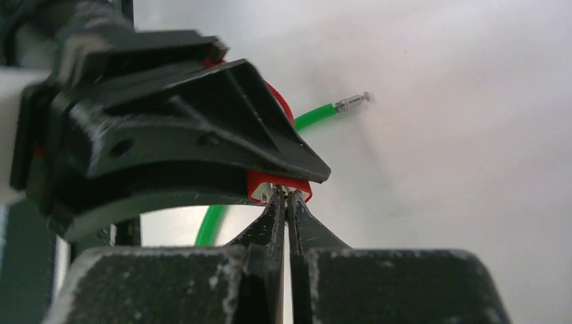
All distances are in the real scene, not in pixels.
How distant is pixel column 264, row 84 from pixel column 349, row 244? Looks like 5.7 inches.
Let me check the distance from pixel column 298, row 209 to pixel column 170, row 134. Around 2.1 inches, point to point.
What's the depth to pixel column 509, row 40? Its depth is about 10.6 inches.
